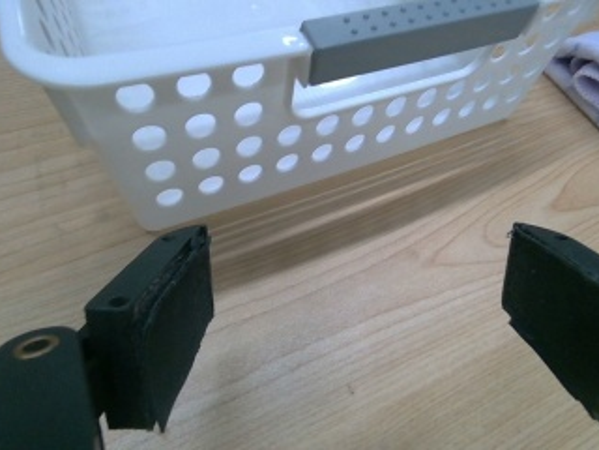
**Report the point-to-point distance between the surface at <270, 246> and the surface at <519, 404>. Use metres.**
0.11

**Tell me the distance from the viewpoint to the white basket near <229, 122>. Use metres.**
0.13

**Can you measure the surface at <459, 257> to the white basket near <229, 122>? Use metres.**
0.11

**depth from camera for the surface at <58, 340>
Use metres.**
0.06

**Tell me how far into the scene the surface at <270, 246> sits, measured from the camera. Use metres.**
0.16

